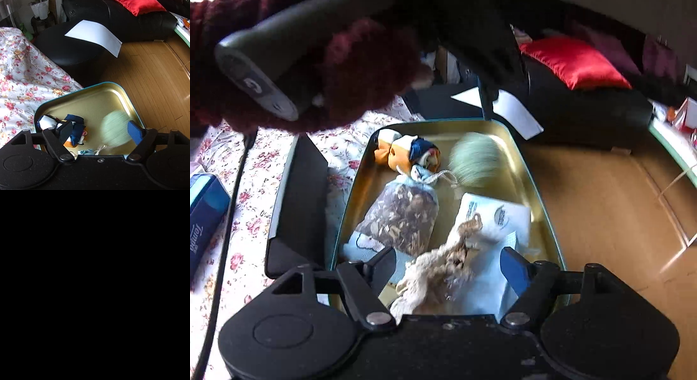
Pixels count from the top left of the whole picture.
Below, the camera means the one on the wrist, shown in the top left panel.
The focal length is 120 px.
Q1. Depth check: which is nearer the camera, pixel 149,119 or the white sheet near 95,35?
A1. The white sheet near 95,35.

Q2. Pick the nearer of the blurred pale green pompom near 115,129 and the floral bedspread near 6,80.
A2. The blurred pale green pompom.

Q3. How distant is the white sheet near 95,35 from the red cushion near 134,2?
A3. 42 centimeters.

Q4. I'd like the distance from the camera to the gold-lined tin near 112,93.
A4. 26 centimeters.

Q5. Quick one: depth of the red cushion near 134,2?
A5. 55 centimeters.

